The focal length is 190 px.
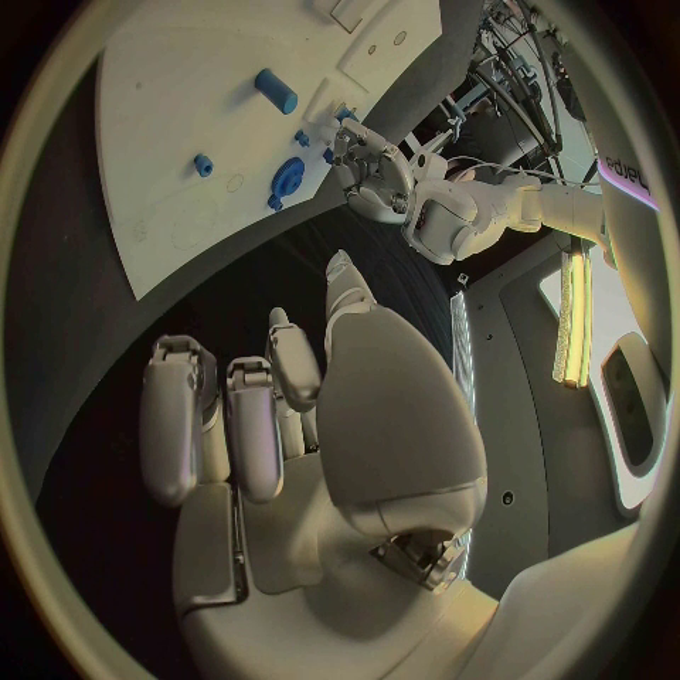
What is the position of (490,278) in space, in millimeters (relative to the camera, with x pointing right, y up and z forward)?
(2087, 659, 2009)

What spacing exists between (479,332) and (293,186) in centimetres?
214.4

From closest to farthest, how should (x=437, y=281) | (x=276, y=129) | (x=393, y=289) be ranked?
(x=276, y=129)
(x=393, y=289)
(x=437, y=281)

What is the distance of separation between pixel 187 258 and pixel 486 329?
7.490 feet

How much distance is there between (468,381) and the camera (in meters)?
1.472

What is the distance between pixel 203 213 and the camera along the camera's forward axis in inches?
6.70

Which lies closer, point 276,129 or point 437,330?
point 276,129

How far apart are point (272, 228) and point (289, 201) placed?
7.5 cm

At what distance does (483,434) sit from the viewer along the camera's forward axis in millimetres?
1082

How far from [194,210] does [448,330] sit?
7.893 ft

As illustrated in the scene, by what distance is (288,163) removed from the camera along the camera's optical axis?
0.741 feet

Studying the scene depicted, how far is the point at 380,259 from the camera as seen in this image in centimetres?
148.9

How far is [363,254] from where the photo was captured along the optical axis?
1352mm

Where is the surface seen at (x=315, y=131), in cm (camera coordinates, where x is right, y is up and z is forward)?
(-2.9, 23.9, 21.0)

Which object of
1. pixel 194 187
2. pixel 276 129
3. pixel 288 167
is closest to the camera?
pixel 194 187

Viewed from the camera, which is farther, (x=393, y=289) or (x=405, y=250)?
(x=405, y=250)

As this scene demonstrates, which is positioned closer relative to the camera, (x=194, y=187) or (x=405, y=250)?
(x=194, y=187)

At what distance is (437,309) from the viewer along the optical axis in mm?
1987

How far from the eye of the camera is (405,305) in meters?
1.551

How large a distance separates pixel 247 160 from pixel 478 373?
1927 millimetres

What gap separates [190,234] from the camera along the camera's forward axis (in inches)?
6.89

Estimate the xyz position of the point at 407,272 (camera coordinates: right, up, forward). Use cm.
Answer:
(70.6, 52.6, 175.0)

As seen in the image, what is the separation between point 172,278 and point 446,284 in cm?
287.7
